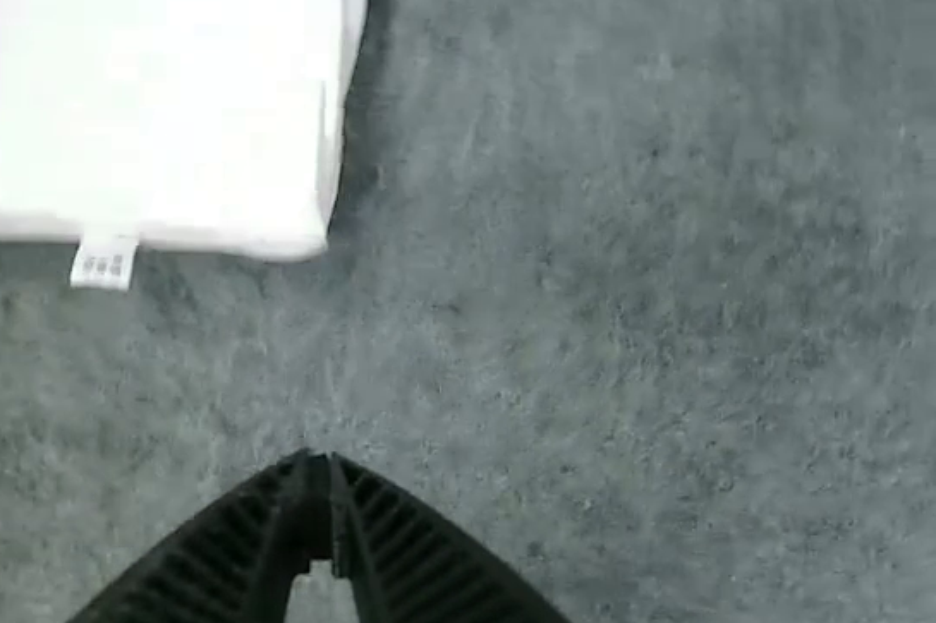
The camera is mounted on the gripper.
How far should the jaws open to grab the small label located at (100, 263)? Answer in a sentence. From the image, the width of the small label located at (100, 263) is estimated at 16 millimetres.
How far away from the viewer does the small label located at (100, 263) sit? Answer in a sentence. From the lens, the small label located at (100, 263) is about 214 millimetres away.
